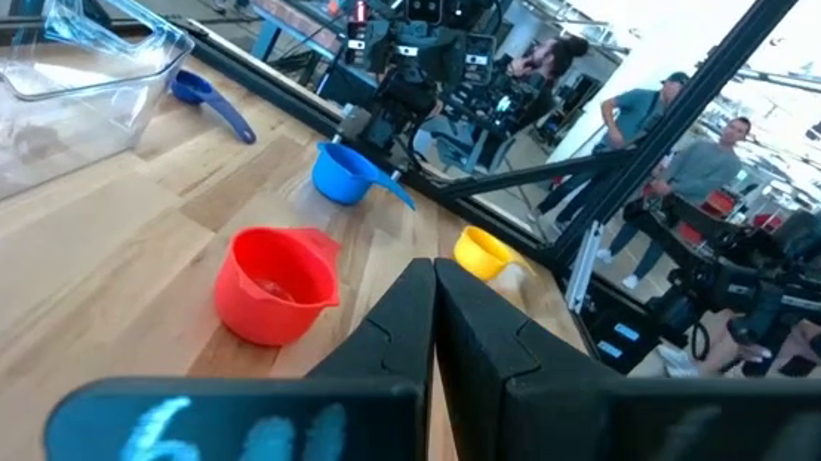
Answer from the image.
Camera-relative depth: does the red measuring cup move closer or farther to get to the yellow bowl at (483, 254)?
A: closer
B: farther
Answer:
B
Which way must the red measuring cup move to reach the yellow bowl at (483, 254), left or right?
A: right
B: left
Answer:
A
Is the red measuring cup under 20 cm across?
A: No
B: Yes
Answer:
B
